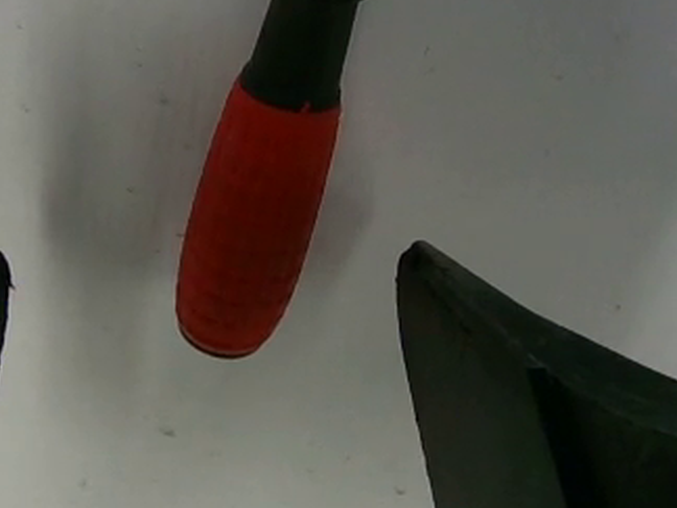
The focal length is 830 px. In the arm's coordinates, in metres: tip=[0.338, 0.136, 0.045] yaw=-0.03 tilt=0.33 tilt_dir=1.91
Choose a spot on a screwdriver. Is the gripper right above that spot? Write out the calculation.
Screwdriver: at (274, 141)
Where the gripper would land: (201, 263)
Gap right in the picture ≈ 0.013 m
Gap up in the picture ≈ 0.025 m
Picture right, in the arm's axes = (cos(yaw), sin(yaw)) = (cos(-0.03), sin(-0.03)) = (1.000, -0.030)
Picture up, in the arm's axes = (-sin(yaw), cos(yaw)) = (0.030, 1.000)
Move = gap right × picture right + gap up × picture up = 0.013 × (1.000, -0.030) + 0.025 × (0.030, 1.000) = (0.014, 0.025) m
Target = tip + move = (0.338, 0.136) + (0.014, 0.025) = (0.352, 0.161) m
Length of the move = √(0.014² + 0.025²) = 0.029 m
Lined up (within 0.02 m)? 0.029 ≥ 0.02, so no
